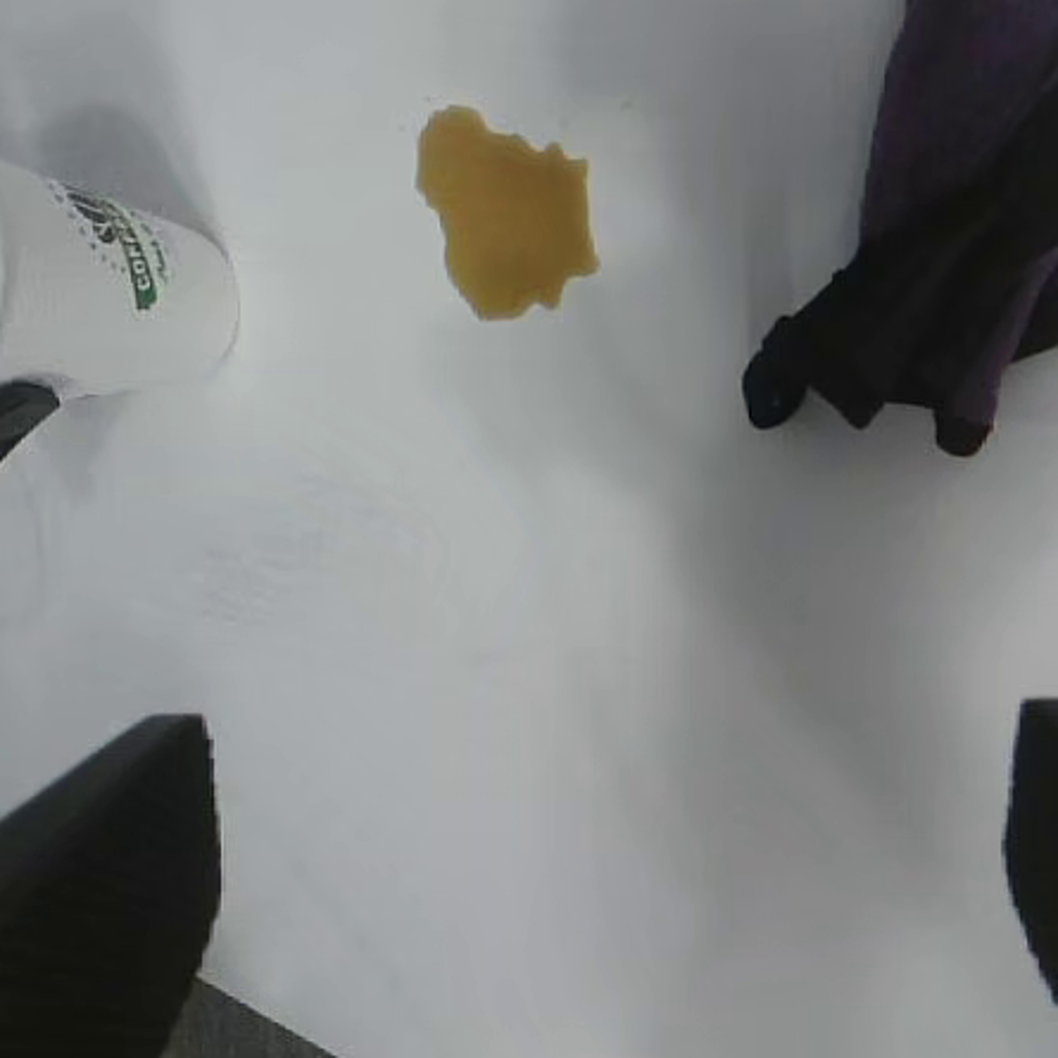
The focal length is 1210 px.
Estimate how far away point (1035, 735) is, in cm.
11.4
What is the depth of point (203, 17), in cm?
42.2
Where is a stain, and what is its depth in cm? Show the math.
Position in the image: (512, 200)
Opposite edges: (496, 133), (518, 315)
Size in pixels = sqrt((518 - 496)**2 + (315 - 133)**2) = 183 px
Physical size ~ 5.3 cm
Depth = focal length * physical size / size in pixels = 1210 * 5.3 / 183 = 35.0 cm
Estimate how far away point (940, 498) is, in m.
0.291
